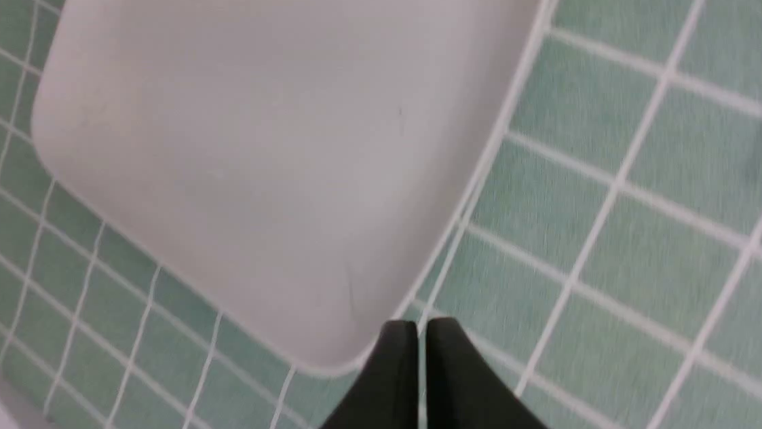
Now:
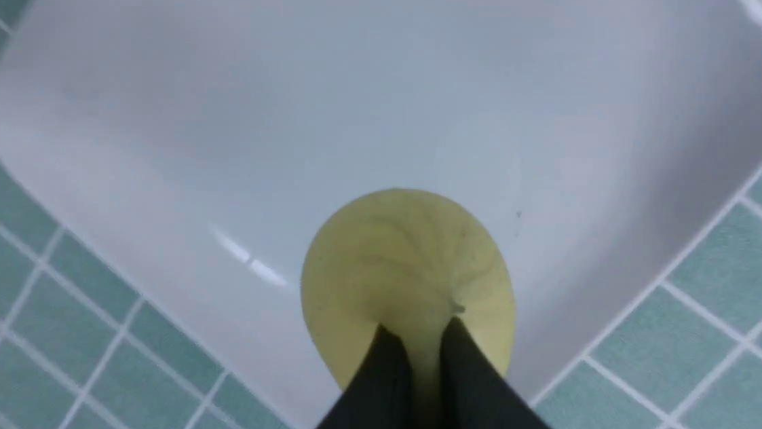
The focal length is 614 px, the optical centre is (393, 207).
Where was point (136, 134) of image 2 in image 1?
[138, 131]
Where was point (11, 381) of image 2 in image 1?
[81, 364]
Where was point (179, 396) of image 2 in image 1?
[193, 348]
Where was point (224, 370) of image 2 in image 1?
[219, 311]
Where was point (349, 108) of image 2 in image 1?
[271, 61]
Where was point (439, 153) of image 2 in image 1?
[339, 74]
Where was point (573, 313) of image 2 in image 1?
[465, 178]
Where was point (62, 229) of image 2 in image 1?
[103, 223]
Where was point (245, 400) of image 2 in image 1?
[240, 339]
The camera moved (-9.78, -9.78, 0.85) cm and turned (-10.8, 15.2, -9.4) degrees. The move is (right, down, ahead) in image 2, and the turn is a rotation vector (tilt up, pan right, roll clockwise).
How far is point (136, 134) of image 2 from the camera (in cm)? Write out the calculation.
Match in image 1: (138, 131)
Lens distortion: small
Without the rotation = (138, 131) rotated by (10.8, -15.2, 9.4) degrees = (-72, -82)
Disparity in y = -82 - 134 = -216 px
Pixels from centre = -82 - 207 = -289 px
Depth = (focal length * move down - pixels from centre * move ahead) / disparity = (614 * (-9.78) - (-289) * 0.85) / (-216) = (-6004.92 - (-245.65)) / (-216) = -5759.27 / (-216) = 26.7 cm
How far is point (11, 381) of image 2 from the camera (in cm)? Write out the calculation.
Match in image 1: (81, 364)
Lens distortion: small
Without the rotation = (81, 364) rotated by (10.8, -15.2, 9.4) degrees = (-167, 187)
Disparity in y = 187 - 381 = -194 px
Pixels from centre = 187 - 207 = -20 px
Depth = (focal length * move down - pixels from centre * move ahead) / disparity = (614 * (-9.78) - (-20) * 0.85) / (-194) = (-6004.92 - (-17)) / (-194) = -5987.92 / (-194) = 30.9 cm
